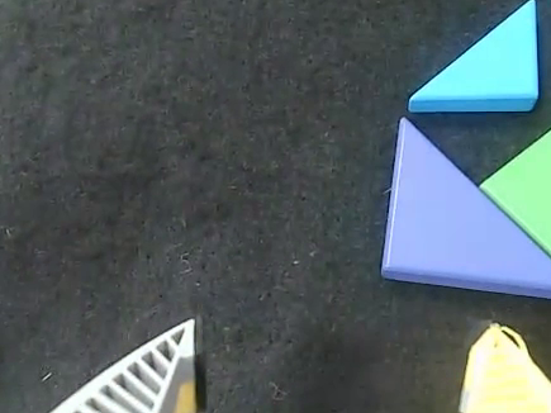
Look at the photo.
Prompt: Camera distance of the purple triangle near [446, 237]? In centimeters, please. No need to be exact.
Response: 15 centimeters

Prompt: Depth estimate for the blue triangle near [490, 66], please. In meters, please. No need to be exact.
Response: 0.17 meters

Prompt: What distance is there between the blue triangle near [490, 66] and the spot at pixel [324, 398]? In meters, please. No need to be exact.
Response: 0.10 meters

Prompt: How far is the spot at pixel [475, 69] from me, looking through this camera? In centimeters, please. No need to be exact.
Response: 17 centimeters

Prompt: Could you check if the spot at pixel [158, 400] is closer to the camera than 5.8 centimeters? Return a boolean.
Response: False

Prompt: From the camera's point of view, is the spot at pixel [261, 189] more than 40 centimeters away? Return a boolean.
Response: False

